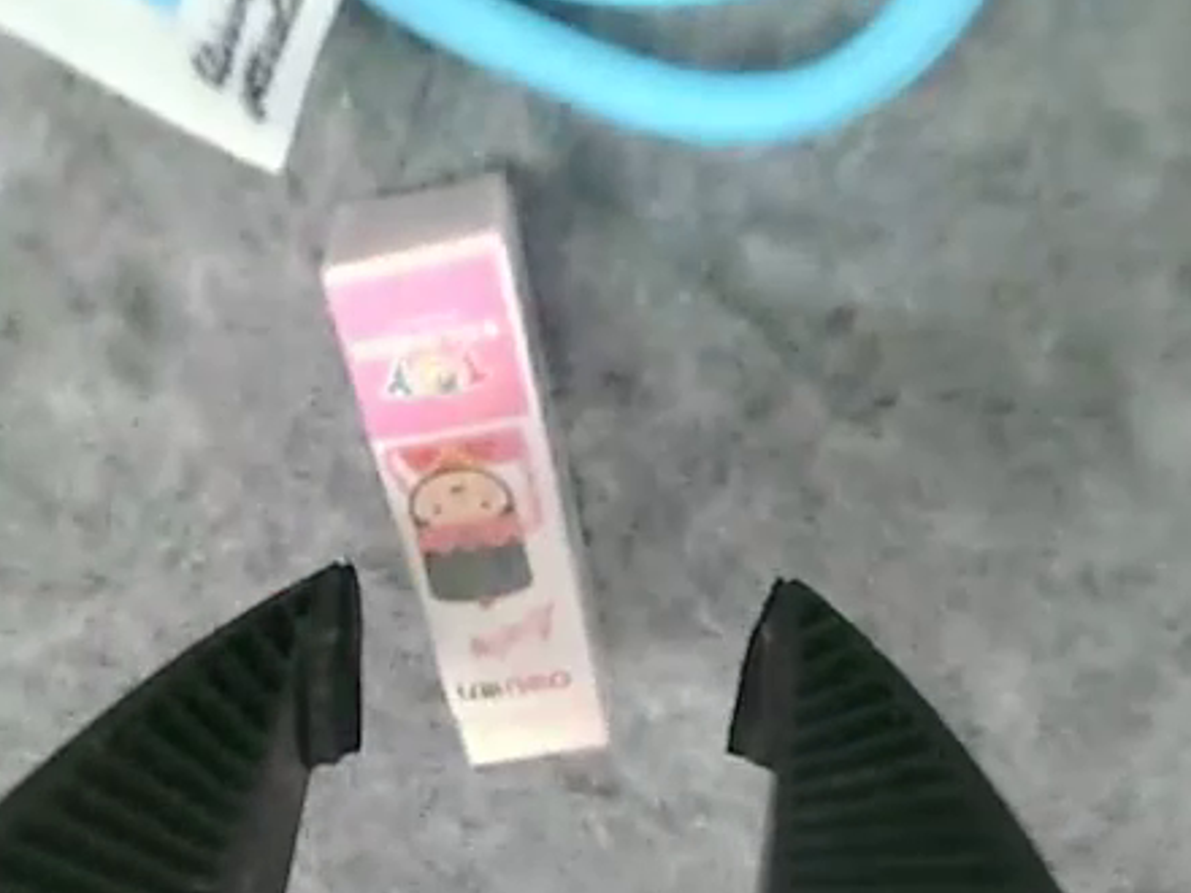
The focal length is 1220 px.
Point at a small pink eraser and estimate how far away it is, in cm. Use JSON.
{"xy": [426, 269], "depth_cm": 10.0}
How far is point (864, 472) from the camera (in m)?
0.13
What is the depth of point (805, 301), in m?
0.12
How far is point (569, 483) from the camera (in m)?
0.12
